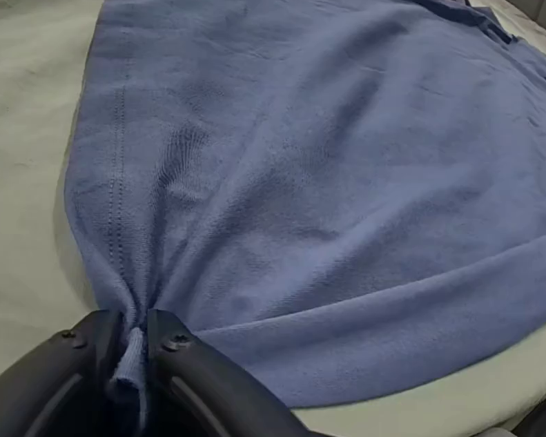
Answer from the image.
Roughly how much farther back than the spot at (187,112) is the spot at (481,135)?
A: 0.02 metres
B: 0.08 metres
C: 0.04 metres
B
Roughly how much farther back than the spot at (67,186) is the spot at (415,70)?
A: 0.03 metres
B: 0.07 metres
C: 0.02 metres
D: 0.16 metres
D
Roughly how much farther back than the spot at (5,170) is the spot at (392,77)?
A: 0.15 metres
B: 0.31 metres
A
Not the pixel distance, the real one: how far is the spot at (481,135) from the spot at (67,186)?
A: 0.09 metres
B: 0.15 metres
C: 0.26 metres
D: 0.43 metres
C
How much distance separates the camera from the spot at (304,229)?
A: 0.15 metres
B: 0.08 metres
A
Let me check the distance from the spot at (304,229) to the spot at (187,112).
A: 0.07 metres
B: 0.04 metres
A
